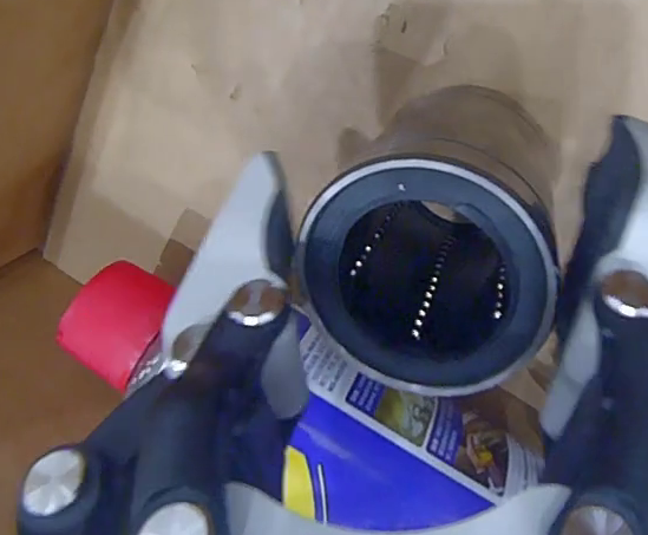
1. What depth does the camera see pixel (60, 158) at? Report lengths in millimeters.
212 mm
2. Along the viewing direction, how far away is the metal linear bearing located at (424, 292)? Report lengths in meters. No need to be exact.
0.12 m
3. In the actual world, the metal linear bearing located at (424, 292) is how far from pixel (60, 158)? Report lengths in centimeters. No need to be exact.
16 cm
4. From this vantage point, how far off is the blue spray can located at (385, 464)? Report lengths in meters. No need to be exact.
0.15 m
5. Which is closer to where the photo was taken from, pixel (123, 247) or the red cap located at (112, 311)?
the red cap located at (112, 311)
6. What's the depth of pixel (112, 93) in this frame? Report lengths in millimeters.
196 mm
